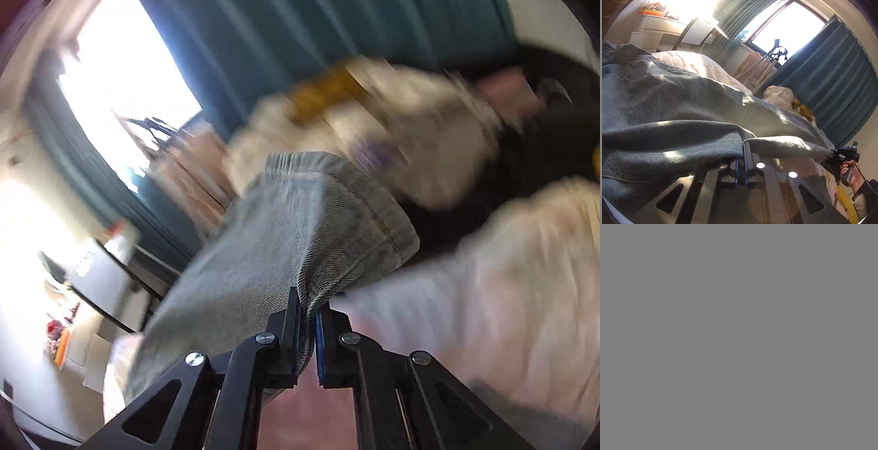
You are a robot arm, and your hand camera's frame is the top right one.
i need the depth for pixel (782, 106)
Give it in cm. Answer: The picture puts pixel (782, 106) at a depth of 92.1 centimeters.
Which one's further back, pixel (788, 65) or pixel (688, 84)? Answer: Of pixel (788, 65) and pixel (688, 84), the camera is farther from pixel (788, 65).
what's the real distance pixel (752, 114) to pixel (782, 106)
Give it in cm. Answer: A string stretched from pixel (752, 114) to pixel (782, 106) would measure 81.6 centimeters.
